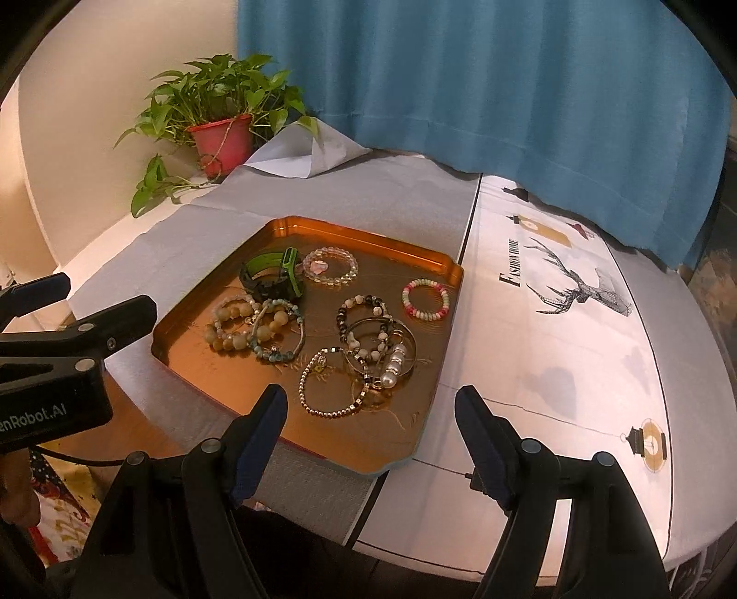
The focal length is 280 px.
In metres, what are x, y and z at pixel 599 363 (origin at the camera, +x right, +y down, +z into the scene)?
(0.252, 0.057, 0.233)

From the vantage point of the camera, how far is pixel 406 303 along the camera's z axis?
0.896 ft

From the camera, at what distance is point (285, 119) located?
1.418 ft

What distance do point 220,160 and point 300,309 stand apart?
18.11 inches

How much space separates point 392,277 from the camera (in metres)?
0.308

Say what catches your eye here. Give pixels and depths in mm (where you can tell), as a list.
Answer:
- copper tray (184,364): 212 mm
- green-and-black watch (272,277): 273 mm
- pink-and-white bead bracelet (426,300)
- potted plant (221,138): 441 mm

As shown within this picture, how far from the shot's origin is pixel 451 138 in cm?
51.7

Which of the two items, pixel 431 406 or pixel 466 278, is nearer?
pixel 431 406

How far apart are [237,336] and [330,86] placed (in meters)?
0.597

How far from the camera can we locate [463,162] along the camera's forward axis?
0.532 m

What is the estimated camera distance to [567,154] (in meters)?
0.394

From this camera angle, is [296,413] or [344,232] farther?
[344,232]

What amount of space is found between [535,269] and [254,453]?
38.9cm

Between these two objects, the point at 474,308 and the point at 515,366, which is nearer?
the point at 515,366

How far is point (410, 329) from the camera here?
25.5 centimetres

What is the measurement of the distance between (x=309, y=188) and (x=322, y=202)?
0.228 feet

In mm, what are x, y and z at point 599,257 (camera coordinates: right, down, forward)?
(441, -104, 403)

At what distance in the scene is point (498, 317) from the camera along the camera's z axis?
0.899 feet
